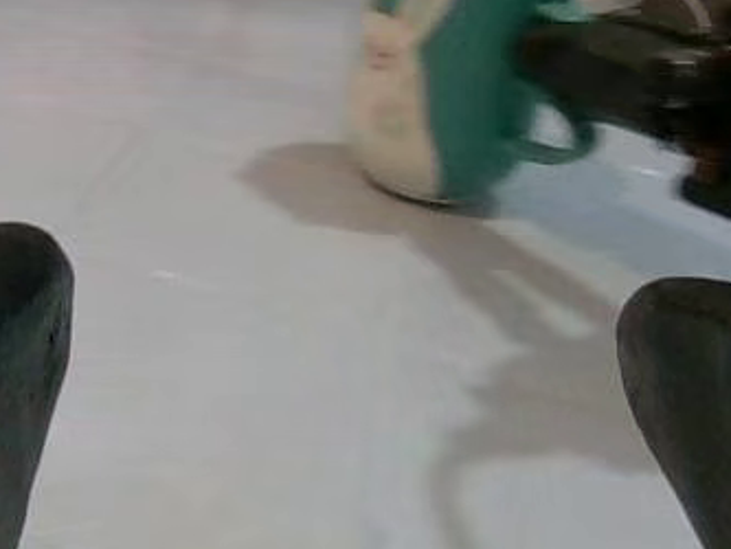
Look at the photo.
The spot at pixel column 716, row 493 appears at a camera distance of 9 centimetres.
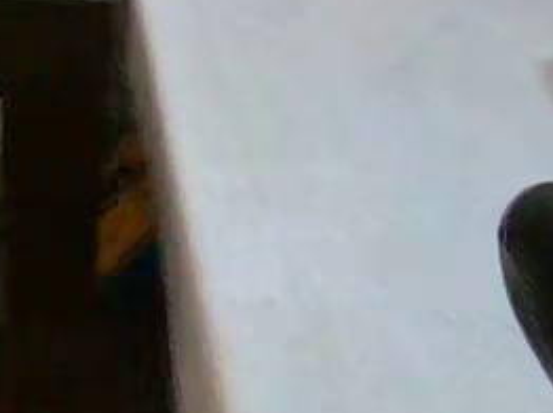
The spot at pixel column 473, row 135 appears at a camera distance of 33 centimetres.
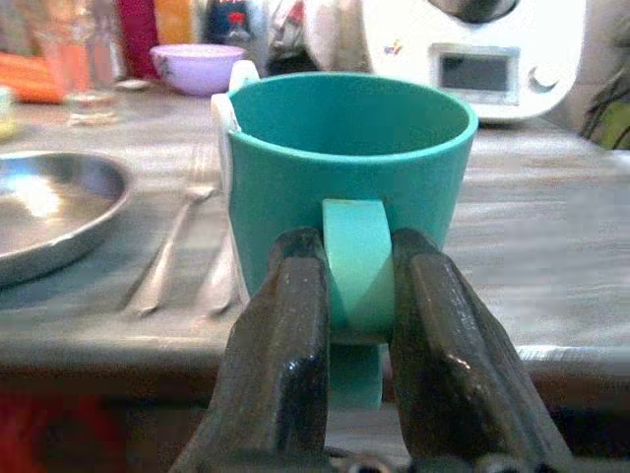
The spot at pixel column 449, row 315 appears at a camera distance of 6 centimetres.
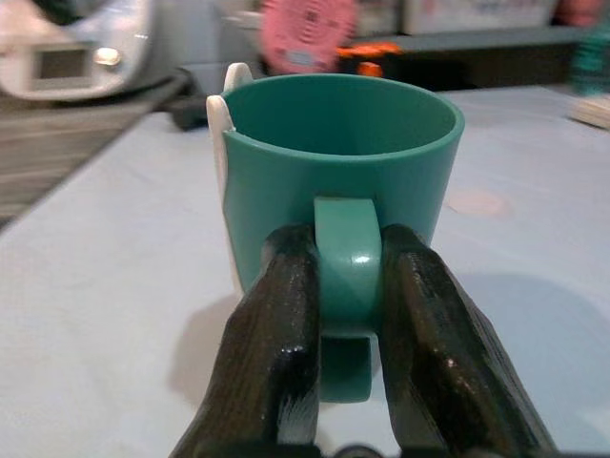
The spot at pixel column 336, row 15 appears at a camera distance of 53 centimetres.
